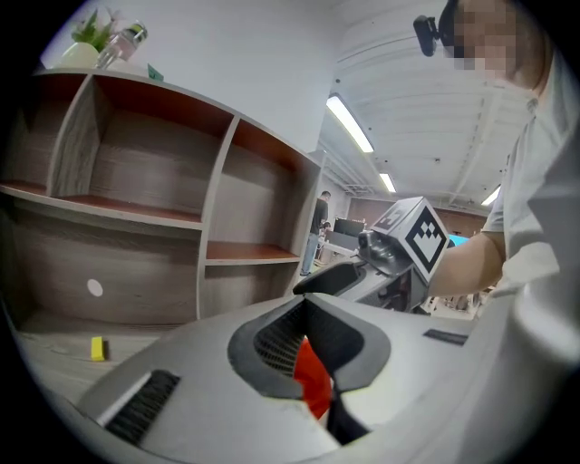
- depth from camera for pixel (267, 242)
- Looks like 43.1 centimeters.
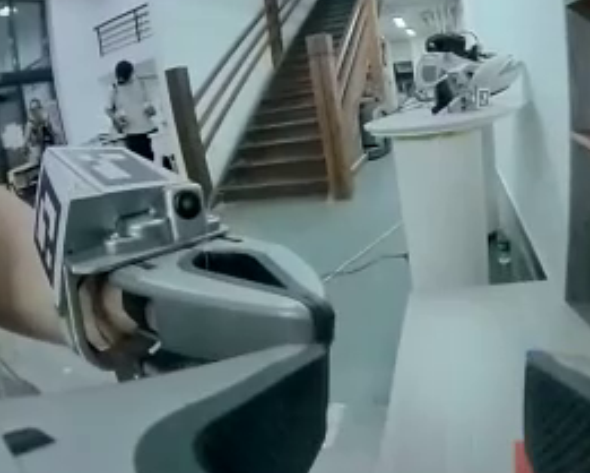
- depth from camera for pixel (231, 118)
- Looks like 342.4 centimeters.
